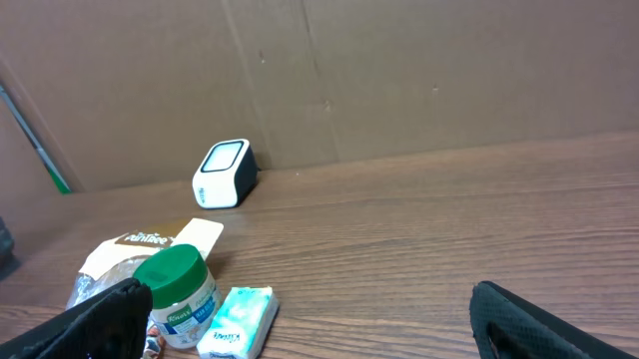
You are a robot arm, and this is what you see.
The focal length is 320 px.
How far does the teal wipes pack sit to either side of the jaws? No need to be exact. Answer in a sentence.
I need to move sideways to line up with the teal wipes pack, and the move is 74mm left.
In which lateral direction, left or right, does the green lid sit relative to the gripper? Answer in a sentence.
To center on the green lid, the arm must translate left.
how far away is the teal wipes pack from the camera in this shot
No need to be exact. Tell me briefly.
The scene depth at the teal wipes pack is 286mm.
